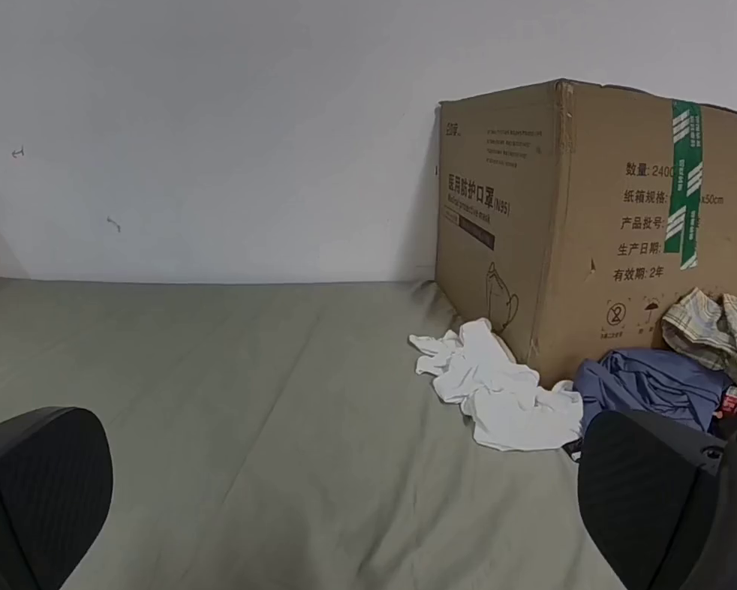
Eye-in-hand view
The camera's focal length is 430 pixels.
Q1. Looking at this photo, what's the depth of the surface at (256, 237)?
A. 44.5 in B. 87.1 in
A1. A

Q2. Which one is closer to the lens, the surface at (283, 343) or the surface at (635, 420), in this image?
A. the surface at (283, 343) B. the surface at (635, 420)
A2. B

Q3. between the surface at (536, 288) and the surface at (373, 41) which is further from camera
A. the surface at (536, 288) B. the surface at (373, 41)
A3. B

